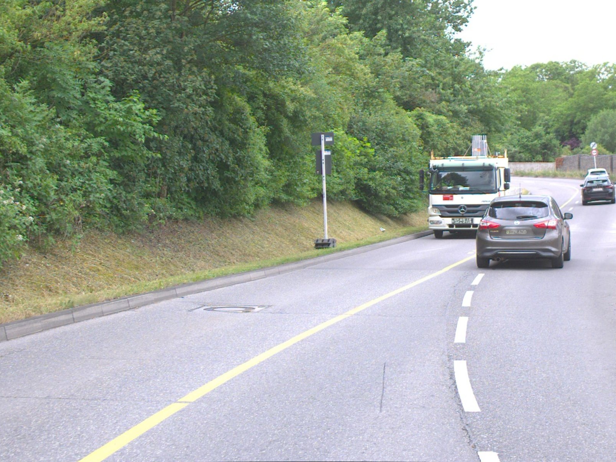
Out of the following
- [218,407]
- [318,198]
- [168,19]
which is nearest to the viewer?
[218,407]

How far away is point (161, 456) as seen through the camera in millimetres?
7851

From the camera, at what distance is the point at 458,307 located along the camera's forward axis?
18371 millimetres

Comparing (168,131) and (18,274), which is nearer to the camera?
(18,274)

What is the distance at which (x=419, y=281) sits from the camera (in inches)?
917

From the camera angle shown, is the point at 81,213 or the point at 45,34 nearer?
the point at 81,213

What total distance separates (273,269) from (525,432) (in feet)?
52.4

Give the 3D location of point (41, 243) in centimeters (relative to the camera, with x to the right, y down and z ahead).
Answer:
(-429, 20, 2126)

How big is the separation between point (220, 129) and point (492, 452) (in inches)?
843

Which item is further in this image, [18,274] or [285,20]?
[285,20]

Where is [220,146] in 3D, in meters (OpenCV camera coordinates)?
(-1.90, -1.82, 28.64)

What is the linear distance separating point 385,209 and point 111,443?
39.5m

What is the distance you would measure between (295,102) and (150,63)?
8517 millimetres

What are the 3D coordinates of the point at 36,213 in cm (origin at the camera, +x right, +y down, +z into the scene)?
(-426, -28, 2074)

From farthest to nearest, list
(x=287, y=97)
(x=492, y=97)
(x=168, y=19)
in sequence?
(x=492, y=97) > (x=287, y=97) > (x=168, y=19)

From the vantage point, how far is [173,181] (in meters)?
26.0

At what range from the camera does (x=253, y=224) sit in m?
32.5

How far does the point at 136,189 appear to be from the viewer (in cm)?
2510

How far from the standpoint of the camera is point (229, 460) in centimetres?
781

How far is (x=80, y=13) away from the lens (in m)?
22.6

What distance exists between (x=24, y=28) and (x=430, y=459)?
15.0 metres

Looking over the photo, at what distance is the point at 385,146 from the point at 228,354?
34.2 meters

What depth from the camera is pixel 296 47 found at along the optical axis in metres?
27.8
